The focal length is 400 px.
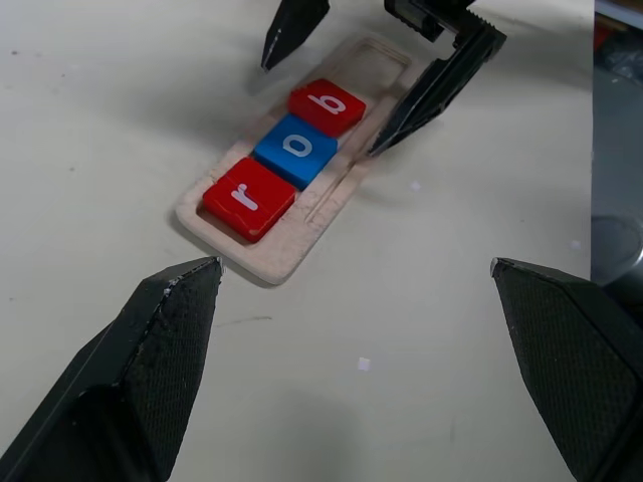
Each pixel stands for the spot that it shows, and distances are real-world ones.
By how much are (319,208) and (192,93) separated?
96 mm

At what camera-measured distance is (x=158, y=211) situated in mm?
180

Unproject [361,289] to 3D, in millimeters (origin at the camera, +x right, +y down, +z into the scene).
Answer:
(18, 21, 178)

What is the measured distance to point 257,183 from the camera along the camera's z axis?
0.614 feet

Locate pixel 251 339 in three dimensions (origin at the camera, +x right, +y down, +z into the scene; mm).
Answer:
(-28, 39, 161)

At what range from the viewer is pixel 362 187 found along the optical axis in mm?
203

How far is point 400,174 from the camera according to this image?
8.28 inches

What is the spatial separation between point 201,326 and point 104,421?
32 mm

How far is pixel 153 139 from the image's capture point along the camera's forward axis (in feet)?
0.646

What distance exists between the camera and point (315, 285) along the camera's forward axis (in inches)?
6.94

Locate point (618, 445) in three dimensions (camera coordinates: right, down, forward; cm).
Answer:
(4.6, 3.2, 6.1)

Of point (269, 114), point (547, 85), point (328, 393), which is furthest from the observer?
point (547, 85)

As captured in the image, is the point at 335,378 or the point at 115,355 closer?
the point at 115,355

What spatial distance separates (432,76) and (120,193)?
0.512 ft

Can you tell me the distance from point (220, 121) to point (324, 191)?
67 mm

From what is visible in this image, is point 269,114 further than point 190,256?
Yes

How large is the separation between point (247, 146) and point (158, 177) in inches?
1.83

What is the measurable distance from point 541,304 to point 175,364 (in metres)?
0.074

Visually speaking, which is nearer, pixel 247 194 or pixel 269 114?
pixel 247 194

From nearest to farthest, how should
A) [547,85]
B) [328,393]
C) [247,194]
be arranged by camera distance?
[328,393]
[247,194]
[547,85]

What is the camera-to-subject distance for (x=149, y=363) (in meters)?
0.064

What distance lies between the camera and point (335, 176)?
203mm

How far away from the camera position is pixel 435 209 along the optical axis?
20.3cm
